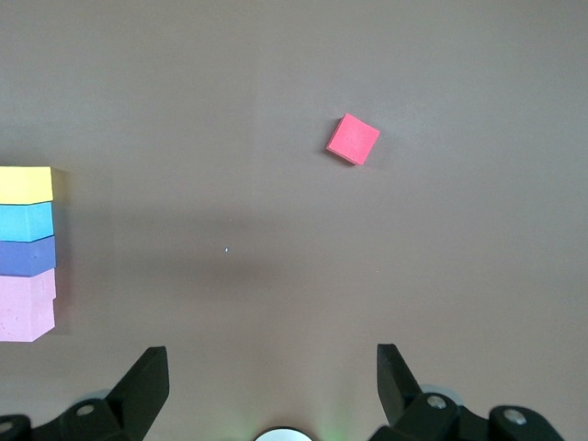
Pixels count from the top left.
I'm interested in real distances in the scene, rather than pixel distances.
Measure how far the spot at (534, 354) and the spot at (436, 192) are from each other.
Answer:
0.372 m
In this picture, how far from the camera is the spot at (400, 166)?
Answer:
0.618 m
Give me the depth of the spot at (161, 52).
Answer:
0.590 m
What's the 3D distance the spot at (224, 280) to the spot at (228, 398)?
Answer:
0.242 m
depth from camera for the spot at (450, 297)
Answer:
0.656 m
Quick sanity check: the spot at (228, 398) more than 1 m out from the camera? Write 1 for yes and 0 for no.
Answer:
0
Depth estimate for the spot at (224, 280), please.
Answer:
0.655 m
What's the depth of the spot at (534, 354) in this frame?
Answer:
0.673 m
